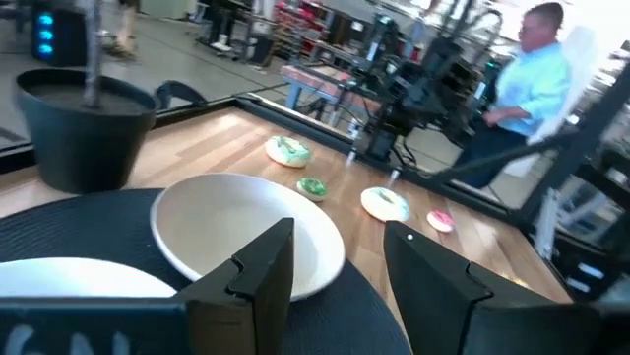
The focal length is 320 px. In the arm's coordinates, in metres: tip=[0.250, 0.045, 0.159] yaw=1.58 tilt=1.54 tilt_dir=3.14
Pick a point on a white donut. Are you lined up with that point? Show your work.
White donut: at (384, 201)
Going straight down, the gripper lands: below the picture
Offset right in the picture ≈ 0.150 m
Offset up in the picture ≈ 0.383 m
Picture right, in the arm's axes = (cos(yaw), sin(yaw)) = (cos(1.58), sin(1.58)) = (-0.009, 1.000)
Picture up, in the arm's axes = (-sin(yaw), cos(yaw)) = (-1.000, -0.009)
Move = offset right · picture right + offset up · picture up = 0.150 · (-0.009, 1.000) + 0.383 · (-1.000, -0.009) = (-0.384, 0.147) m
Target = tip + move = (0.250, 0.045) + (-0.384, 0.147) = (-0.134, 0.192) m
Length of the move = √((-0.384)² + 0.147²) = 0.411 m
Lined up (within 0.02 m)? 0.411 ≥ 0.02, so no
